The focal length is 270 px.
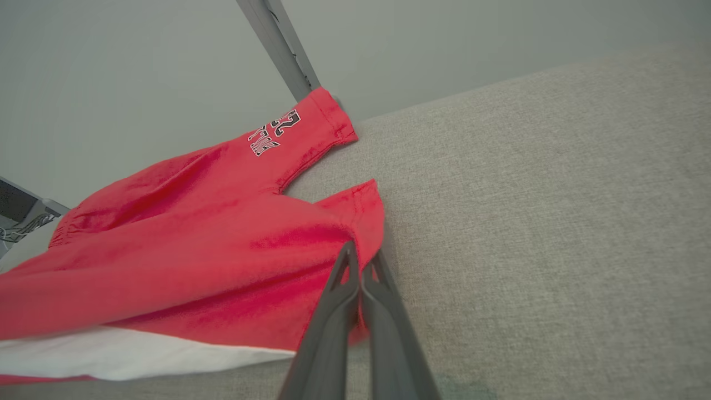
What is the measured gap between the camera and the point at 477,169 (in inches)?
7.42

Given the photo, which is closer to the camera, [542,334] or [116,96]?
[542,334]

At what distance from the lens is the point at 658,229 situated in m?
0.13

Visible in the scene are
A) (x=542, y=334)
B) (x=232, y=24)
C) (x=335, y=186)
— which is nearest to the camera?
(x=542, y=334)

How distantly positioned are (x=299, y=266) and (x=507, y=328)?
10.7cm

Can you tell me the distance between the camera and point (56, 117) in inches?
23.52

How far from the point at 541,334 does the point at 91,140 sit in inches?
37.06

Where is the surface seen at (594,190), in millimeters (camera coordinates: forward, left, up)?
(153, -137, 18)

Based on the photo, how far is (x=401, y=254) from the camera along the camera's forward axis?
17.0cm

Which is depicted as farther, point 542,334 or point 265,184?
point 265,184

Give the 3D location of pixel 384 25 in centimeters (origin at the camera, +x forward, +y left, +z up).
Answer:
(43.8, -4.7, 32.0)

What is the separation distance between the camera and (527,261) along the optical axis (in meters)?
0.14

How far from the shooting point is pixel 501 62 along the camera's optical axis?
466 mm

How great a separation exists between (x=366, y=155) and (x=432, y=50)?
0.34 metres

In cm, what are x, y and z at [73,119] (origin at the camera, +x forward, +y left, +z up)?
(60.2, 64.7, 23.7)

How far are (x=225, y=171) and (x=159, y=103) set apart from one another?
1.503 ft

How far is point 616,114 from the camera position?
0.18 meters

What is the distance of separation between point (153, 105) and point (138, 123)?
7.7cm

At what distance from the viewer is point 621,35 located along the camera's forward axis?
41.1cm

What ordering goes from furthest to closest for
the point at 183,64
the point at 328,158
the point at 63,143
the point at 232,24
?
the point at 63,143 → the point at 183,64 → the point at 232,24 → the point at 328,158

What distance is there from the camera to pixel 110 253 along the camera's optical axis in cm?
20.1

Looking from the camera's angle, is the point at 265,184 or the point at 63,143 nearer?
the point at 265,184

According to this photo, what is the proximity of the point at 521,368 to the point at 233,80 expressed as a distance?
0.62 metres
